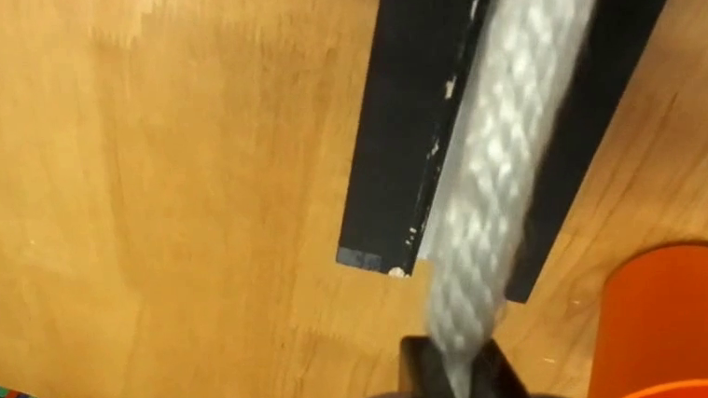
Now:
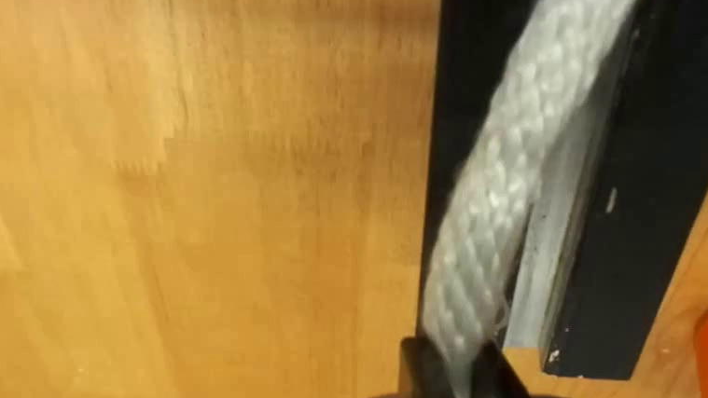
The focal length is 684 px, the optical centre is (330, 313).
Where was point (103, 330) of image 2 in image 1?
[58, 202]
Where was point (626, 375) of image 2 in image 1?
[521, 298]
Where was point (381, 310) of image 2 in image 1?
[324, 224]
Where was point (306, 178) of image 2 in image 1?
[270, 75]
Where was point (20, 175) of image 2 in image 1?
out of view
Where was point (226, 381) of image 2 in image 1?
[170, 274]
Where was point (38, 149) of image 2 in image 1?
[19, 3]
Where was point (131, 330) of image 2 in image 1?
[86, 207]
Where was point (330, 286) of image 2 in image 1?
[280, 190]
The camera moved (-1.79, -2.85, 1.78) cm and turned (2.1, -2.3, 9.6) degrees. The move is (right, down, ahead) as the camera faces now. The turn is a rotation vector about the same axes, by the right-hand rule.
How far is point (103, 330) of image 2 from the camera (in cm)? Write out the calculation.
In image 1: (58, 202)
Lens distortion: small
Without the rotation = (58, 202) rotated by (-2.1, 2.3, -9.6) degrees = (78, 273)
Parallax in y = 273 − 330 = -57 px
Pixels from centre = 273 − 313 = -40 px
Depth = (focal length × move down − pixels from centre × move ahead) / parallax = (684 × (-2.85) − (-40) × 1.78) / (-57) = (-1949.4 − (-71.2)) / (-57) = -1878.2 / (-57) = 33.0 cm
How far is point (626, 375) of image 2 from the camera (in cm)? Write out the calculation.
In image 1: (521, 298)
Lens distortion: small
Without the rotation = (521, 298) rotated by (-2.1, 2.3, -9.6) degrees = (547, 289)
Parallax in y = 289 − 375 = -86 px
Pixels from centre = 289 − 313 = -24 px
Depth = (focal length × move down − pixels from centre × move ahead) / parallax = (684 × (-2.85) − (-24) × 1.78) / (-86) = (-1949.4 − (-42.72)) / (-86) = -1906.68 / (-86) = 22.2 cm
